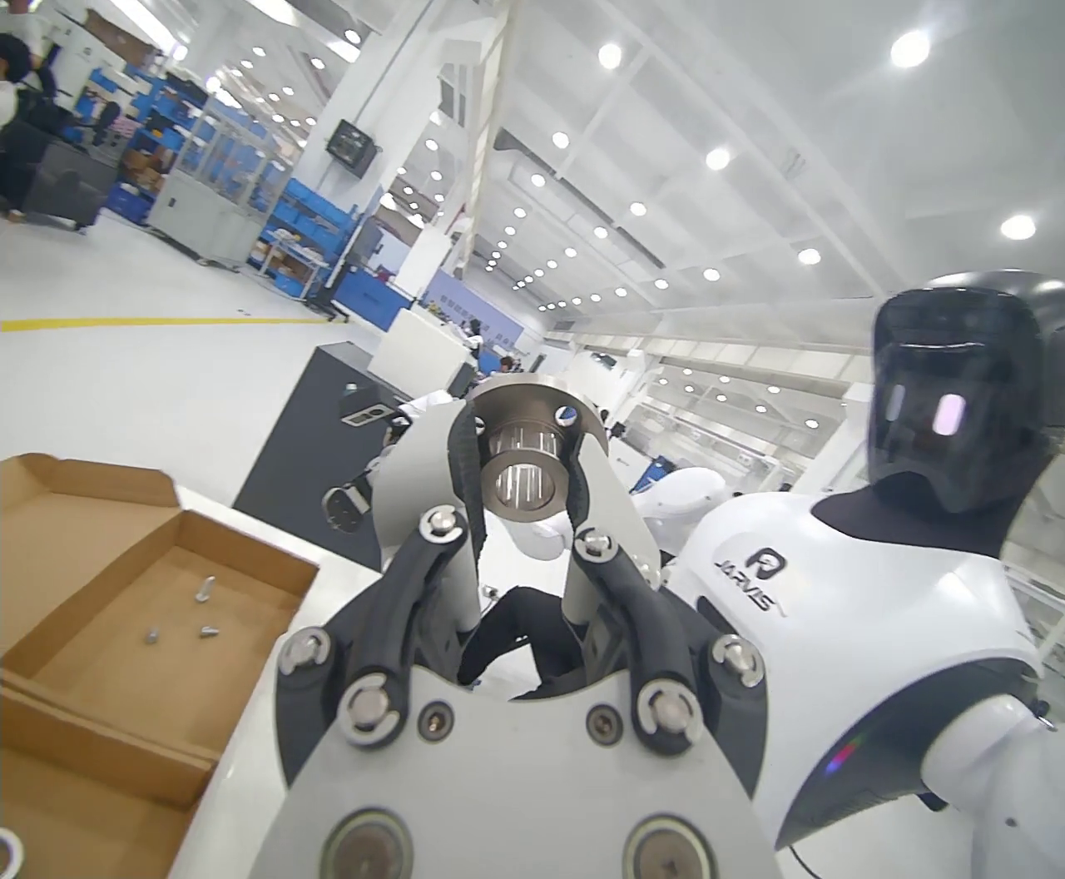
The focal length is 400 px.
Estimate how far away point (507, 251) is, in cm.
756.6
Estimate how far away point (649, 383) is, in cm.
760.8
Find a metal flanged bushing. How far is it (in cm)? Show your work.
Position in the image: (530, 416)
Edge pixels: (530, 374), (552, 515)
Size in the image = √((552 - 530)² + (515 - 374)²) = 143 px
Actual size ≈ 4.9 cm
Distance = focal length × actual size / size in the image = 400 × 4.9 / 143 = 13.7 cm
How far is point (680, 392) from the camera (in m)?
7.729
